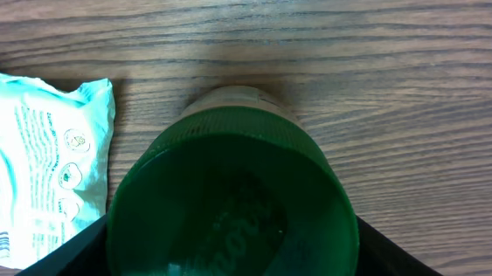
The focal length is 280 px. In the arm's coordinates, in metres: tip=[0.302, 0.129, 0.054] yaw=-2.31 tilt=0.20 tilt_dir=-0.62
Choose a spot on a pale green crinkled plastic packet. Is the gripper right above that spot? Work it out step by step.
Pale green crinkled plastic packet: at (37, 128)
Where the gripper would land: (234, 221)
Offset right in the image ≈ -0.090 m
Offset up in the image ≈ 0.020 m
Image right, in the arm's axes = (cos(yaw), sin(yaw)) = (cos(-2.31), sin(-2.31)) = (-0.674, -0.739)
Image up, in the arm's axes = (-sin(yaw), cos(yaw)) = (0.739, -0.674)
Move = offset right × image right + offset up × image up = -0.090 × (-0.674, -0.739) + 0.020 × (0.739, -0.674) = (0.075, 0.053) m
New position = tip + move = (0.302, 0.129) + (0.075, 0.053) = (0.377, 0.182) m
Distance to move = √(0.075² + 0.053²) = 0.092 m
Lined up (within 0.02 m)? 0.092 ≥ 0.02, so no
